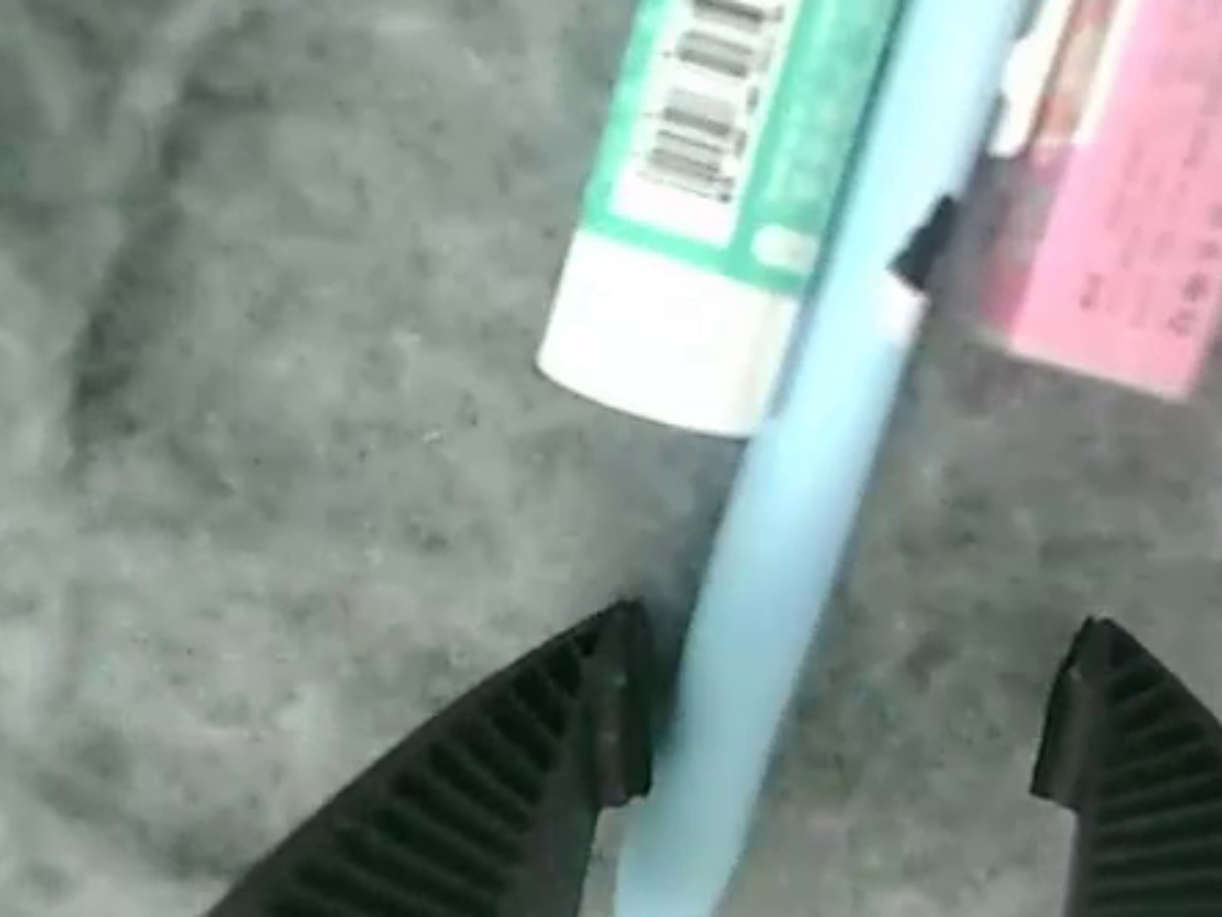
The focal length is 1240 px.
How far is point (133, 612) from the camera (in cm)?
11.6
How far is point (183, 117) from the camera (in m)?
0.108
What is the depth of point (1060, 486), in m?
0.120
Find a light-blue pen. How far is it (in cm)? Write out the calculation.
Position in the image: (799, 425)
Opposite edges: (789, 366), (893, 403)
Span in pixels = √((893 - 789)² + (403 - 366)²) = 110 px
True span ≈ 1.0 cm
Distance = focal length × true span / span in pixels = 1240 × 1.0 / 110 = 11.3 cm
